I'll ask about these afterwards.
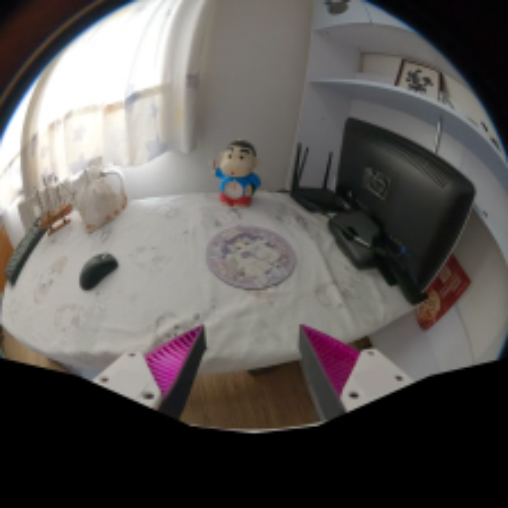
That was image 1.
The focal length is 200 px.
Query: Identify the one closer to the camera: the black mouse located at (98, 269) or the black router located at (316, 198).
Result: The black mouse.
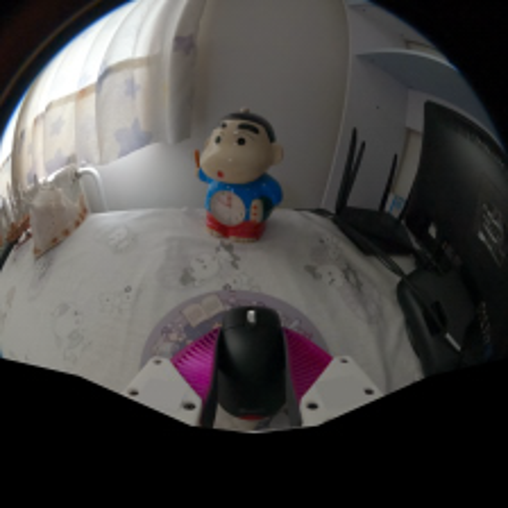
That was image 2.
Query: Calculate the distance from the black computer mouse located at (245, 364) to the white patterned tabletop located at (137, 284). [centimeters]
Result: Approximately 23.0 cm.
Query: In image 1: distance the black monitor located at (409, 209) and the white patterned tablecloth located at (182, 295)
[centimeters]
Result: Approximately 54.9 cm.
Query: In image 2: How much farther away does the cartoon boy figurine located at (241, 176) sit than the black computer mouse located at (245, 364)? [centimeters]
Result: Approximately 15.0 cm.
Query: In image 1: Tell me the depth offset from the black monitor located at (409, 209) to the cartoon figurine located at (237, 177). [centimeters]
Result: Approximately 24.1 cm.
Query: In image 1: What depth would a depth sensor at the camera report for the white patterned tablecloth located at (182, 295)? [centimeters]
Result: Approximately 38.7 cm.
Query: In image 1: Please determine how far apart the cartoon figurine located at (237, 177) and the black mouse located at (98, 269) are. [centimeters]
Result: Approximately 47.7 cm.
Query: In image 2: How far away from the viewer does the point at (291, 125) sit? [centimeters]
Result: Approximately 50.3 cm.
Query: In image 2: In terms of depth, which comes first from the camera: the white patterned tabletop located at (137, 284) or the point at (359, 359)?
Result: The point at (359, 359).
